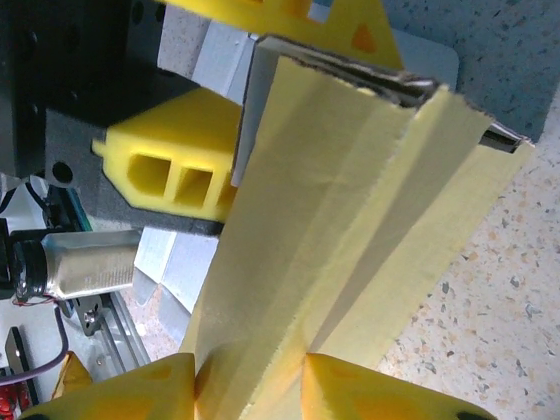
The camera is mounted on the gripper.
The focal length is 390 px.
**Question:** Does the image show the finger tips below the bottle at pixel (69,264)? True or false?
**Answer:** true

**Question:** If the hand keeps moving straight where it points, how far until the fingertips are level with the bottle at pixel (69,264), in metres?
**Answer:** about 0.180 metres

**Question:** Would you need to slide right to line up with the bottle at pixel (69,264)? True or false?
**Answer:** false

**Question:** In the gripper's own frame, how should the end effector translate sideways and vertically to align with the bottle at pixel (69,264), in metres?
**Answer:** 0.132 metres to the left; 0.081 metres down

